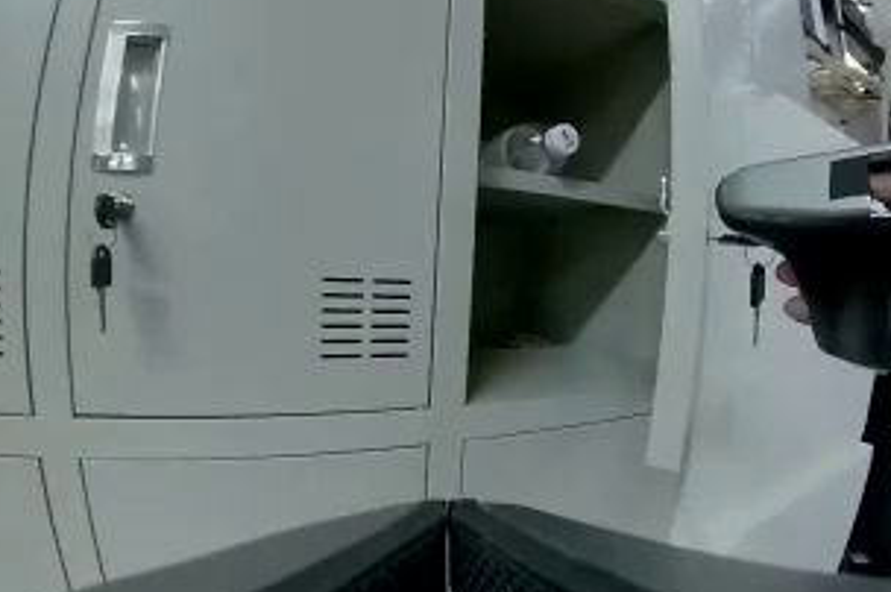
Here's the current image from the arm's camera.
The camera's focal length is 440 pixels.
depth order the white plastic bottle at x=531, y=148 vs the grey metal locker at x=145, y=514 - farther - The white plastic bottle
